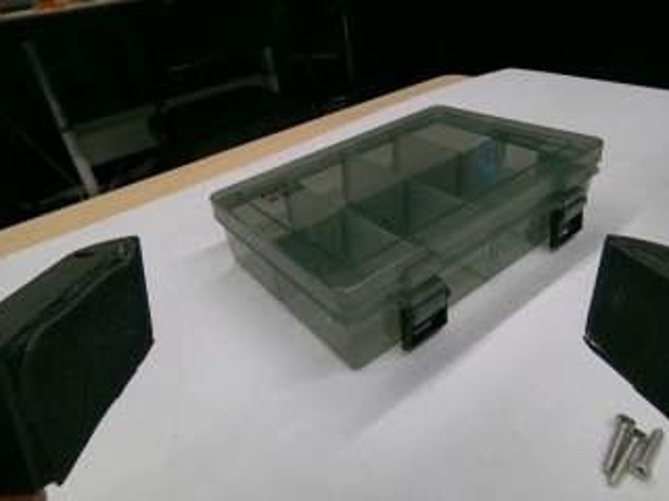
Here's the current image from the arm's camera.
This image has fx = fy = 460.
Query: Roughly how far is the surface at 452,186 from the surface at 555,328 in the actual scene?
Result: 118mm
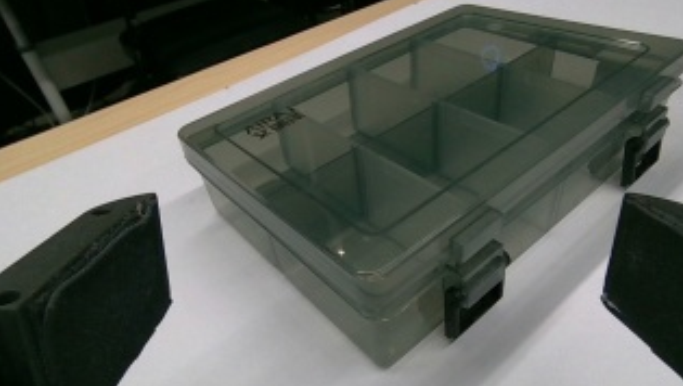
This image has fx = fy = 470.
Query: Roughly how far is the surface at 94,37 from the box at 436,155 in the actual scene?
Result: 1457mm
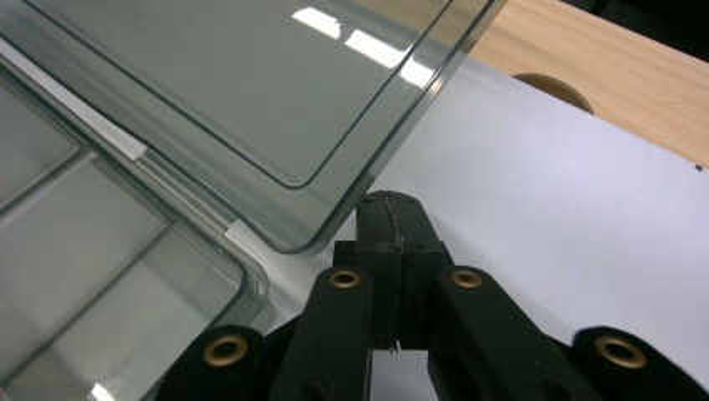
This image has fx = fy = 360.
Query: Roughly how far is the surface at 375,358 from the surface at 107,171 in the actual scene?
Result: 110mm
